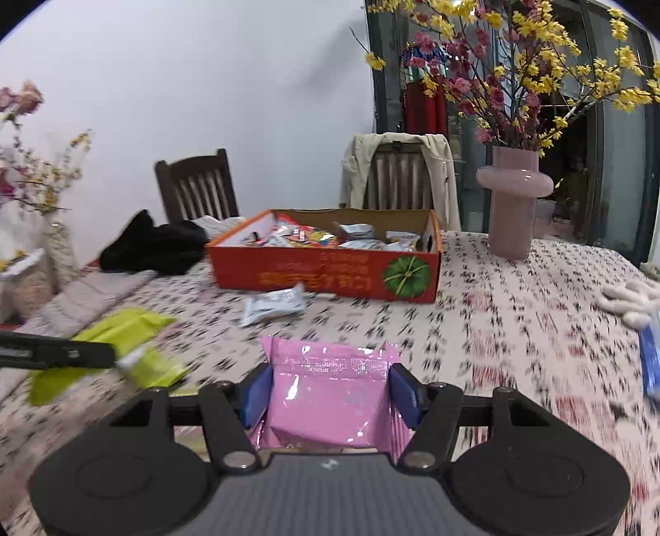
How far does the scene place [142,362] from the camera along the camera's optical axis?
26.7 centimetres

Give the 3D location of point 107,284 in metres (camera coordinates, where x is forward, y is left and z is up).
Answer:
(0.489, 0.444, 0.025)

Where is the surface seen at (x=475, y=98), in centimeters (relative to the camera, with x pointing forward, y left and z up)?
(38.6, -23.8, 32.7)

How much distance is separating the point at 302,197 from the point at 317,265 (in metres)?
1.638

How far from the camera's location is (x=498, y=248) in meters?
0.494

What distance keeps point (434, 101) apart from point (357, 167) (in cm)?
50.4

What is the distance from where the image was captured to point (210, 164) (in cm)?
111.5

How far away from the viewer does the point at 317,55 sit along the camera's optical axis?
57.92 inches

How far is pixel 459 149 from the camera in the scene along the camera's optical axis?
206.1cm

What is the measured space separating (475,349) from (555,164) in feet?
12.859

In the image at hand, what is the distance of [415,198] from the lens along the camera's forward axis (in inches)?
50.97

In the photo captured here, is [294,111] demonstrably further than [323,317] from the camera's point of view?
Yes

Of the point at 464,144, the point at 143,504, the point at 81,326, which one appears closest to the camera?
the point at 143,504

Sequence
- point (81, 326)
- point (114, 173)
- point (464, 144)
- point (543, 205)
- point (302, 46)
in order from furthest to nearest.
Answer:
point (543, 205) > point (464, 144) > point (302, 46) > point (114, 173) > point (81, 326)

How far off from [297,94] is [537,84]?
164.8 centimetres

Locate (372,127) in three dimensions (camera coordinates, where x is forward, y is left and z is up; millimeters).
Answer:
(1699, -260, 1065)

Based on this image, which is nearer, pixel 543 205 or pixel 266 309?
pixel 266 309

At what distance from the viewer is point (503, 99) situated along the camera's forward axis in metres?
0.348

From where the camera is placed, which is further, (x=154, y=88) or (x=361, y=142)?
(x=361, y=142)

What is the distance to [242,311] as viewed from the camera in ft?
1.275

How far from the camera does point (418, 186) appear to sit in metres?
1.265

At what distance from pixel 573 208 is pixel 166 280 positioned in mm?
3969

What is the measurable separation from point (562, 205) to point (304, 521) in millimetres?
4106
